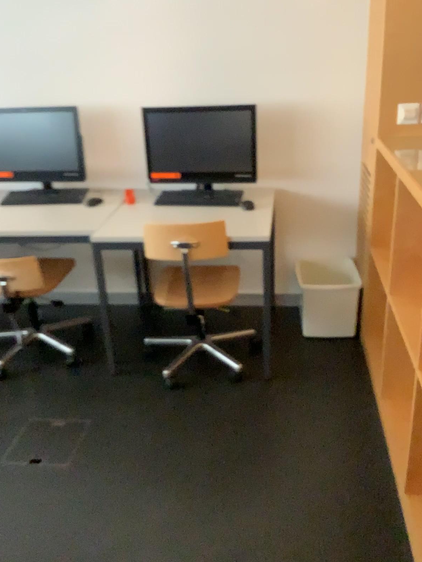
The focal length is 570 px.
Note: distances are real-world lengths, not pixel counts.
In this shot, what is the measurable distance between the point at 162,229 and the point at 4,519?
1260 mm

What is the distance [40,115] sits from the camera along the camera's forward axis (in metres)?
2.98

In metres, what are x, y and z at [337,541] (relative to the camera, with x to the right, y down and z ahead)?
(0.41, 0.84, 1.87)

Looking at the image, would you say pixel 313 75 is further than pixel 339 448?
Yes

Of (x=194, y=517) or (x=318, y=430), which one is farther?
(x=318, y=430)

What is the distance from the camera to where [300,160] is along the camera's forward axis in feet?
10.2

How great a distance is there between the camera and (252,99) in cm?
303

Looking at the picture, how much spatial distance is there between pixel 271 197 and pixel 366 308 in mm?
766

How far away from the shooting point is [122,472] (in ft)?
7.21

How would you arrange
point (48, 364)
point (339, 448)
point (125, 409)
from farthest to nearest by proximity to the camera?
point (48, 364), point (125, 409), point (339, 448)

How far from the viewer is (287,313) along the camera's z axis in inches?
136

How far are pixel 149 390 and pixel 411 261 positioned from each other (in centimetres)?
132

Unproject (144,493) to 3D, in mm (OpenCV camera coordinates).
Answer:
(-242, 770, 2096)

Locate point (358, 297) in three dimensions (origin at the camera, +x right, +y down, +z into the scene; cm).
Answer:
(78, 9, 302)

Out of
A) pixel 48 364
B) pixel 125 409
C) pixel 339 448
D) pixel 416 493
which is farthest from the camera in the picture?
pixel 48 364

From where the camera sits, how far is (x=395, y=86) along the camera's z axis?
2400 mm

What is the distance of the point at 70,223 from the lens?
9.06 feet

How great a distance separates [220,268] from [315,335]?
65cm

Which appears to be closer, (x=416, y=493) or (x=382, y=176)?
(x=416, y=493)

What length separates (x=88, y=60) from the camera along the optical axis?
302 cm

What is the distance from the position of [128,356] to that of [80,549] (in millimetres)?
1186

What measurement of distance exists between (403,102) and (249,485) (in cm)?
169

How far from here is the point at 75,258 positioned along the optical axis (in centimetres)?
305
